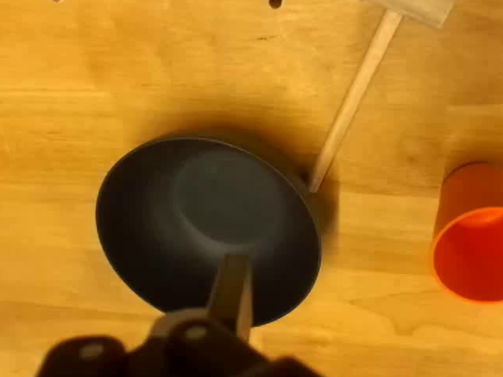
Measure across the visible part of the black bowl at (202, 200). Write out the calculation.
Actual size ≈ 16.8 cm
Opposite edges: (96, 208), (320, 243)
Size in the image = √((320 − 96)² + (243 − 208)²) = 227 px
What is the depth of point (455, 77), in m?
0.398
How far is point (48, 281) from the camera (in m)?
0.568
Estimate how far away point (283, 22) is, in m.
0.397
